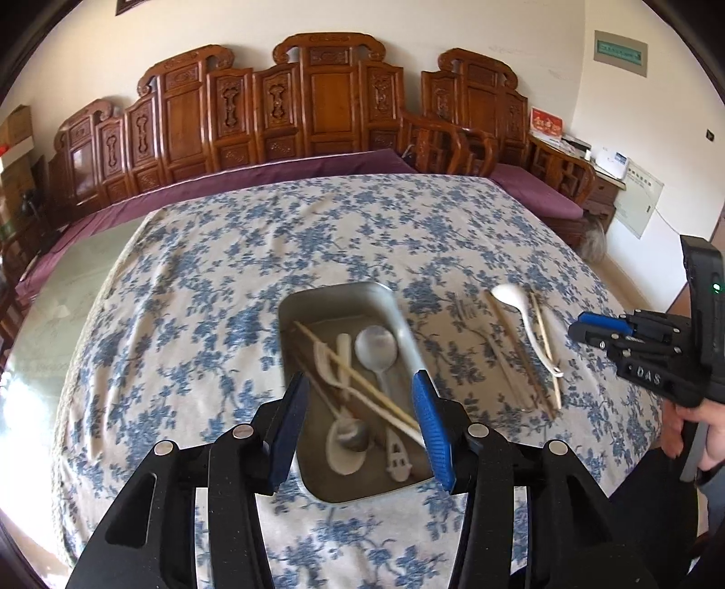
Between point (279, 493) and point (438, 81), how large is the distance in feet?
5.257

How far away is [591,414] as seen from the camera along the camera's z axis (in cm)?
24.0

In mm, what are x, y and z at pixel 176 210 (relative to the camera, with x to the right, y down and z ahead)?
(-454, -239, 544)

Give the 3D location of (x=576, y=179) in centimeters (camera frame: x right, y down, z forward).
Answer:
(108.3, -65.0, 98.2)

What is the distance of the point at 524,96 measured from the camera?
1074 mm

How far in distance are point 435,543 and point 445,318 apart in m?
0.259

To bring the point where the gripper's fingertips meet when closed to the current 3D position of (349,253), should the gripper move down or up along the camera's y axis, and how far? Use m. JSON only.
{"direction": "up", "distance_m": 0.119}

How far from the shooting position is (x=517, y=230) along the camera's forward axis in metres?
0.519

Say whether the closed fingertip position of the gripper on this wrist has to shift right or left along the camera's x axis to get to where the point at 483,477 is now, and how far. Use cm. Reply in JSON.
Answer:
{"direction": "right", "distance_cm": 3.3}

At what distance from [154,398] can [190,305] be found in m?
0.148

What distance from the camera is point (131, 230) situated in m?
0.496

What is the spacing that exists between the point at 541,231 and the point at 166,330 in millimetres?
745

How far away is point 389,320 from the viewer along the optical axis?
31.5 centimetres

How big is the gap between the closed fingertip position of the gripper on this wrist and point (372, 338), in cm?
16.0

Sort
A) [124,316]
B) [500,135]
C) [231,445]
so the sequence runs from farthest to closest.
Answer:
[500,135], [124,316], [231,445]

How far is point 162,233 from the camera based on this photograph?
470 mm

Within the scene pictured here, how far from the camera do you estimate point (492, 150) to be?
745mm

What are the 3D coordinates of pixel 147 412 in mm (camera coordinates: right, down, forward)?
(-242, 117, 229)

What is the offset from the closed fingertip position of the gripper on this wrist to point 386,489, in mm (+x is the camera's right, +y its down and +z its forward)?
(21, 121, 73)

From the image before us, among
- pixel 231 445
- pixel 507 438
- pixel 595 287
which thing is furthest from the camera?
pixel 595 287

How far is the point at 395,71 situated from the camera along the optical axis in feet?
3.153

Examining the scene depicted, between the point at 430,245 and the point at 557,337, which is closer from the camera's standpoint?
the point at 557,337

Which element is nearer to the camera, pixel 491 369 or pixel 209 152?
pixel 491 369

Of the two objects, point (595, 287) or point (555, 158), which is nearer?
point (595, 287)

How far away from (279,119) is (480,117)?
3.406 feet

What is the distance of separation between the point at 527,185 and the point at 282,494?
135.5cm

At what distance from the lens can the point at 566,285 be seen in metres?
0.405
